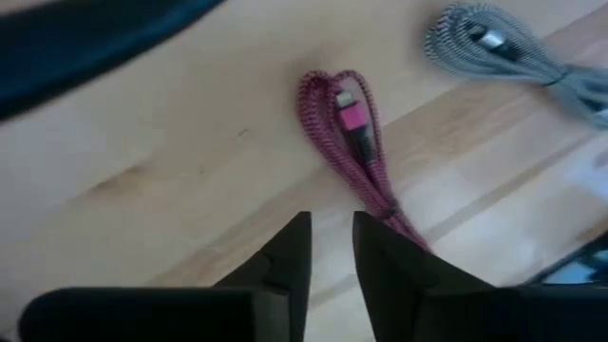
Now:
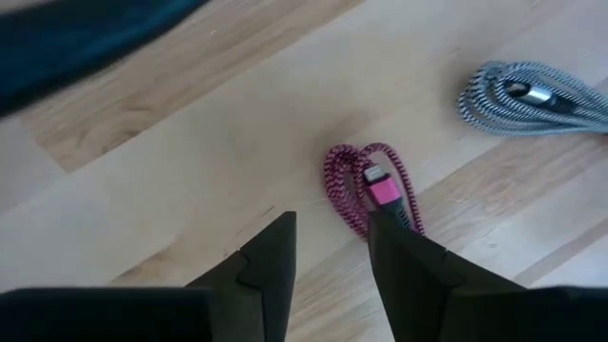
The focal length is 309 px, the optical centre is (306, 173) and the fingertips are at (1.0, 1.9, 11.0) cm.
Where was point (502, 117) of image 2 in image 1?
[460, 58]
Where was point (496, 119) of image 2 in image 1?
[456, 59]
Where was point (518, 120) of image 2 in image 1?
[474, 62]
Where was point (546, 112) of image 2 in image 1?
[498, 57]
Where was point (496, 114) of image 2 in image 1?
[456, 54]
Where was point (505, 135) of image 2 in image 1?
[462, 76]
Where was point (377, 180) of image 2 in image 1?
[347, 106]
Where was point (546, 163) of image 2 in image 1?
[494, 110]
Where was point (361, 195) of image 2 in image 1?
[332, 120]
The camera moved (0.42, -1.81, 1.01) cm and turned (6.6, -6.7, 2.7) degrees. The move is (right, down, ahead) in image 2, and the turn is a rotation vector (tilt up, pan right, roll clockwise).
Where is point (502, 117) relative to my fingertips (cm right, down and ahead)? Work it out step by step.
Same point in image 1: (460, 58)
Lens distortion: small
With the camera's turn undone = (460, 58) rotated by (-6.6, 6.7, -2.7) degrees = (496, 83)
Shift in y = 83 − 117 = -34 px
Pixels from centre = 83 − 173 = -90 px
Depth = (focal length × move down − pixels from centre × move ahead) ÷ shift = (309 × (-1.81) − (-90) × 1.01) ÷ (-34) = (-559.29 − (-90.9)) ÷ (-34) = -468.39 ÷ (-34) = 13.8 cm
Right of the camera ≈ 8.9 cm
Down from the camera ≈ -2.6 cm
Offset = (right, down, depth) − fingertips = (8.9, -2.6, 13.8) − (1.0, 1.9, 11.0) = (7.9, -4.5, 2.8) cm
Between the fingers? no
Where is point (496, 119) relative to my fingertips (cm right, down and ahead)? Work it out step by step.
Same point in image 1: (456, 59)
Lens distortion: small
With the camera's turn undone = (456, 59) rotated by (-6.6, 6.7, -2.7) degrees = (492, 84)
Shift in y = 84 − 119 = -35 px
Pixels from centre = 84 − 173 = -89 px
Depth = (focal length × move down − pixels from centre × move ahead) ÷ shift = (309 × (-1.81) − (-89) × 1.01) ÷ (-35) = (-559.29 − (-89.89)) ÷ (-35) = -469.4 ÷ (-35) = 13.4 cm
Right of the camera ≈ 8.4 cm
Down from the camera ≈ -2.4 cm
Offset = (right, down, depth) − fingertips = (8.4, -2.4, 13.4) − (1.0, 1.9, 11.0) = (7.4, -4.3, 2.4) cm
Between the fingers? no
